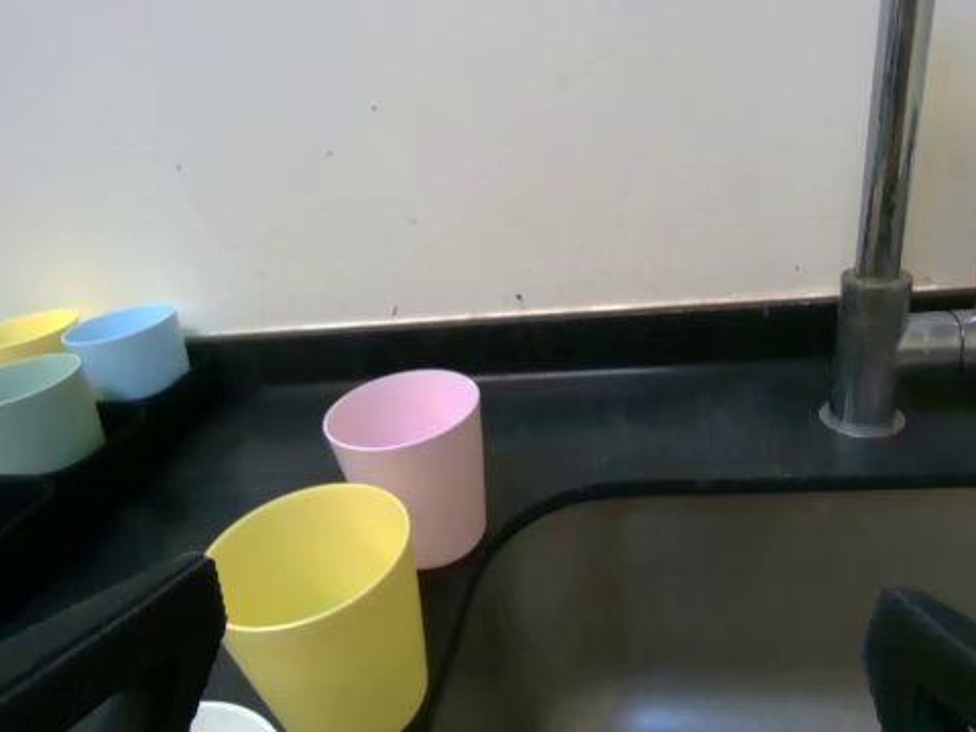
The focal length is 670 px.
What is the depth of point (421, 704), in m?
0.267
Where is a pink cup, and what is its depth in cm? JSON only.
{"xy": [405, 425], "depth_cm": 35.3}
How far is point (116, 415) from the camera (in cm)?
46.2
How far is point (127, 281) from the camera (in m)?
0.536
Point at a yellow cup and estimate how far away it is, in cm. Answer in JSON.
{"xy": [21, 338], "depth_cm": 51.0}
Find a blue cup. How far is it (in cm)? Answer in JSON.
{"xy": [129, 344], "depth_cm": 46.4}
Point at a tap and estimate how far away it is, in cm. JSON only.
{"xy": [887, 338], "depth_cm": 36.8}
